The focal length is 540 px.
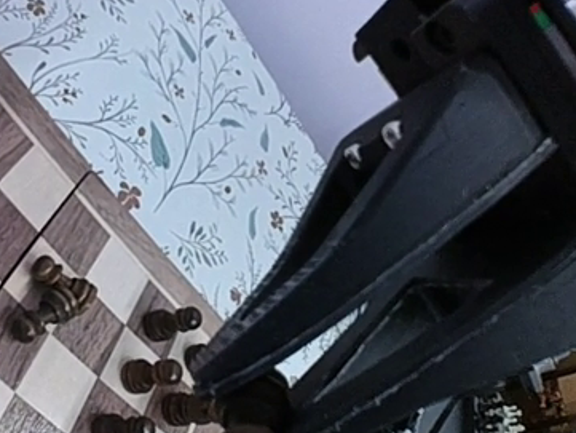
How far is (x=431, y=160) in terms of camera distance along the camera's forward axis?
0.091 m

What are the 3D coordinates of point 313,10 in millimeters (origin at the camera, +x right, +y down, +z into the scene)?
(27, -205, 518)

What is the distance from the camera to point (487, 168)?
0.091 meters

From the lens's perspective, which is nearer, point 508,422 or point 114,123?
point 114,123

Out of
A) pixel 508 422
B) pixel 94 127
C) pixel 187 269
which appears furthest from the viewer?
pixel 508 422

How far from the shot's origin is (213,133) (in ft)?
1.317

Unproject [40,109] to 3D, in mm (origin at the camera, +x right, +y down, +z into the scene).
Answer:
(-114, -49, 231)

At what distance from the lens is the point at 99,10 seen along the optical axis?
32.7 cm

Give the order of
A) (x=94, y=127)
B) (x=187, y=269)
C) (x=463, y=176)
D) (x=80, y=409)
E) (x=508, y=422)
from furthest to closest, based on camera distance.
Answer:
1. (x=508, y=422)
2. (x=187, y=269)
3. (x=94, y=127)
4. (x=80, y=409)
5. (x=463, y=176)

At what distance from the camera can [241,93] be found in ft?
1.515

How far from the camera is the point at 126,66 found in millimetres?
335

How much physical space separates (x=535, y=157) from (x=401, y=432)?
19.45 inches

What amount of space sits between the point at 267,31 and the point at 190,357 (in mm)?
375

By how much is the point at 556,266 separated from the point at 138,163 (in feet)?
0.882

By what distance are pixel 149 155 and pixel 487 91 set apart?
26.9cm

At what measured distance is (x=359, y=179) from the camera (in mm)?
133

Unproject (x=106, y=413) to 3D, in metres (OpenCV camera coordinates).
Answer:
(-0.076, 0.085, 0.214)

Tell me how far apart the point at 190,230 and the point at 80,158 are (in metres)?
0.113

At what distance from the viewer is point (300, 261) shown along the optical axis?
120 millimetres

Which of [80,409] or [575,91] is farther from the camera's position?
[80,409]

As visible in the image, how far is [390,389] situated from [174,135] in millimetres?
296

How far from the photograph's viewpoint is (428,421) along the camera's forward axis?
1.978 feet

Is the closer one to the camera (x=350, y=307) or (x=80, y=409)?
(x=350, y=307)
